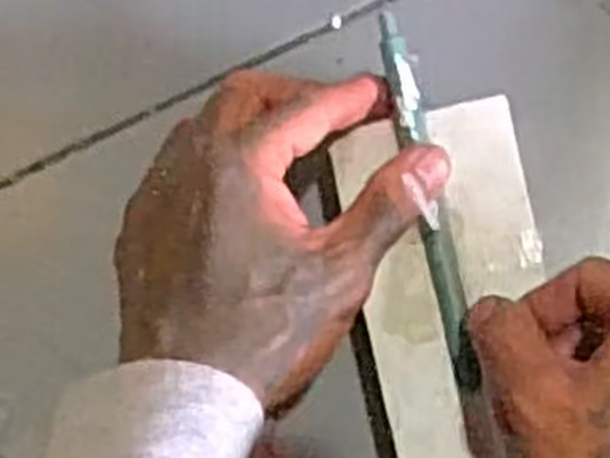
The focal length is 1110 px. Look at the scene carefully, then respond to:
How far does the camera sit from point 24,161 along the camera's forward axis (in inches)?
19.59

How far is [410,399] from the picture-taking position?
1.356ft

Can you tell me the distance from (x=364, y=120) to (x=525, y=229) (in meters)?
0.075

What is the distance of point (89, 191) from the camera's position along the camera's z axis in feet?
1.627

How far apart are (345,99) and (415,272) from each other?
7.0cm

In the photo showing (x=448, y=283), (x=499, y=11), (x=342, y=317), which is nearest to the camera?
(x=342, y=317)

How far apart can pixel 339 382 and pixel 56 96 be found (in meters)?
0.176

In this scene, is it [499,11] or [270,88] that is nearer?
[270,88]

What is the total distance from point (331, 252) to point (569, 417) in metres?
0.101

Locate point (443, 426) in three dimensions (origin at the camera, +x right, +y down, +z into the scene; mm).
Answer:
(52, 74, 409)

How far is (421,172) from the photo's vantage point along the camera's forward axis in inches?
15.96

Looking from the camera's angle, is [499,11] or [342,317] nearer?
[342,317]

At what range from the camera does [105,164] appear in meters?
0.497

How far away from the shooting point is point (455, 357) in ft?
1.353

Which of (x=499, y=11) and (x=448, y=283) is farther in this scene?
(x=499, y=11)

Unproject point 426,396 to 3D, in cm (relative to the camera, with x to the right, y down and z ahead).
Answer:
(4.6, 6.3, 41.2)

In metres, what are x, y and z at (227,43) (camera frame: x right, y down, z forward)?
(-0.033, -0.081, 0.497)

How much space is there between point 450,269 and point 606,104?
113mm

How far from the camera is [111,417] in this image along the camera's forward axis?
34.4 centimetres

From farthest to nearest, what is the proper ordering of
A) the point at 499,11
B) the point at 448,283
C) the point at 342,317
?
the point at 499,11, the point at 448,283, the point at 342,317

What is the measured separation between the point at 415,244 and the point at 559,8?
0.423ft

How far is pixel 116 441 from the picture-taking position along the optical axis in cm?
33.8

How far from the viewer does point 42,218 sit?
1.623ft
